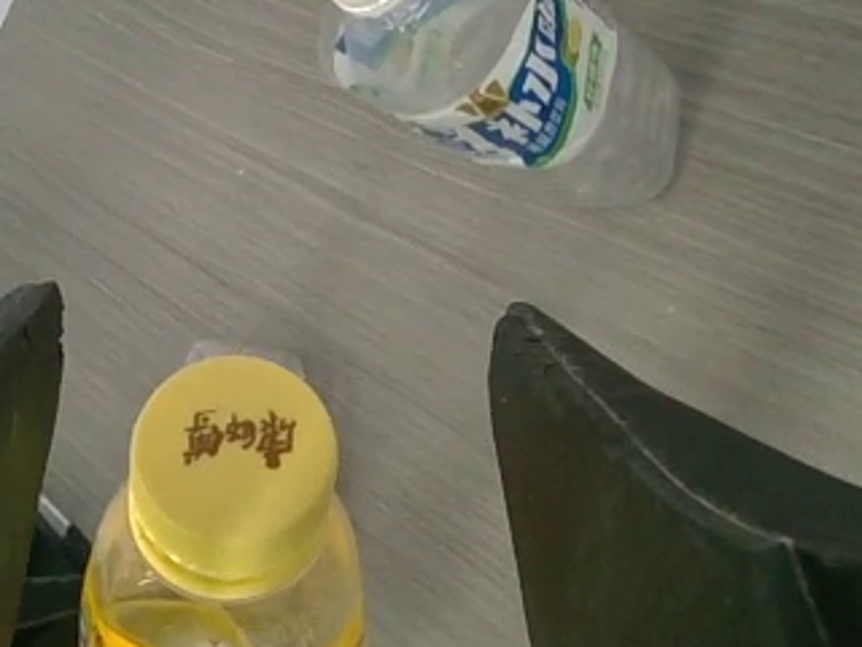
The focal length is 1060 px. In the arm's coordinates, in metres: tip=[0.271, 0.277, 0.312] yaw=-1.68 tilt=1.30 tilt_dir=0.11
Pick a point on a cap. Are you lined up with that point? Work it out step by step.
Cap: at (235, 451)
Where the gripper would land if it went straight down: (797, 477)
Gap right in the image ≈ -0.012 m
Gap up in the image ≈ -0.016 m, ignoring height (the point only appears above the landing spot because of the viewpoint)
Image right, in the arm's axes = (cos(yaw), sin(yaw)) = (cos(-1.68), sin(-1.68)) = (-0.109, -0.994)
Image up, in the arm's axes = (-sin(yaw), cos(yaw)) = (0.994, -0.109)
Move = gap right × image right + gap up × image up = -0.012 × (-0.109, -0.994) + (-0.016) × (0.994, -0.109) = (-0.015, 0.014) m
New position = tip + move = (0.271, 0.277) + (-0.015, 0.014) = (0.256, 0.291) m
Length of the move = √((-0.015)² + 0.014²) = 0.021 m
Lined up (within 0.02 m)? 0.021 ≥ 0.02, so no
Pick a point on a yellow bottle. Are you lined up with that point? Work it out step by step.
Yellow bottle: at (222, 594)
Where the gripper would land if it went straight down: (797, 477)
Gap right in the image ≈ -0.023 m
Gap up in the image ≈ -0.037 m
Image right, in the arm's axes = (cos(yaw), sin(yaw)) = (cos(-1.68), sin(-1.68)) = (-0.109, -0.994)
Image up, in the arm's axes = (-sin(yaw), cos(yaw)) = (0.994, -0.109)
Move = gap right × image right + gap up × image up = -0.023 × (-0.109, -0.994) + (-0.037) × (0.994, -0.109) = (-0.034, 0.027) m
New position = tip + move = (0.271, 0.277) + (-0.034, 0.027) = (0.237, 0.304) m
Length of the move = √((-0.034)² + 0.027²) = 0.043 m
Lined up (within 0.02 m)? 0.043 ≥ 0.02, so no
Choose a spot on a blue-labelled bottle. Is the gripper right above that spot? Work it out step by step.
Blue-labelled bottle: at (456, 28)
Where the gripper would land if it went straight down: (797, 477)
Gap right in the image ≈ -0.036 m
Gap up in the image ≈ 0.115 m
Image right, in the arm's axes = (cos(yaw), sin(yaw)) = (cos(-1.68), sin(-1.68)) = (-0.109, -0.994)
Image up, in the arm's axes = (-sin(yaw), cos(yaw)) = (0.994, -0.109)
Move = gap right × image right + gap up × image up = -0.036 × (-0.109, -0.994) + 0.115 × (0.994, -0.109) = (0.118, 0.023) m
New position = tip + move = (0.271, 0.277) + (0.118, 0.023) = (0.389, 0.300) m
Length of the move = √(0.118² + 0.023²) = 0.120 m
Lined up (within 0.02 m)? 0.120 ≥ 0.02, so no
